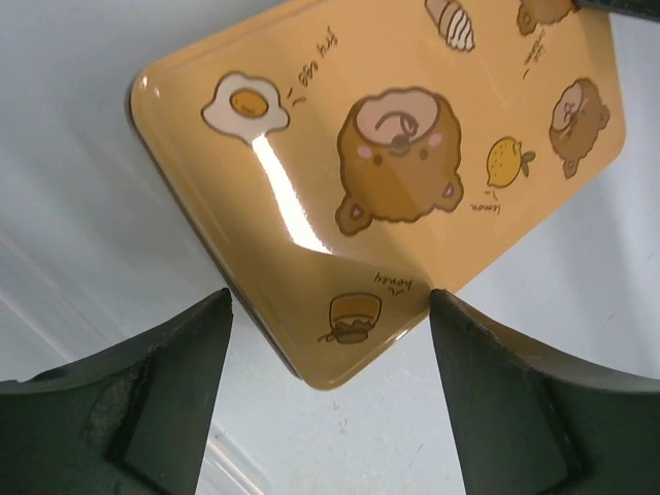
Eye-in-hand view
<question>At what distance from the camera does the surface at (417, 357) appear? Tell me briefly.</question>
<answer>23.5 centimeters from the camera.</answer>
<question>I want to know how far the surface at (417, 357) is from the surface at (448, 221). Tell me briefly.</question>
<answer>Around 11.0 centimeters.</answer>
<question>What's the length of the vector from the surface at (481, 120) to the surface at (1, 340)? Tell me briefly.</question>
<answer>roughly 19.1 centimeters</answer>
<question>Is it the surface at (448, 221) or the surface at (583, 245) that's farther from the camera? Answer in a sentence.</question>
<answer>That would be the surface at (583, 245).</answer>
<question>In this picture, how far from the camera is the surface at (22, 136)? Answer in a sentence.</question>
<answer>It's about 13.2 centimeters away.</answer>
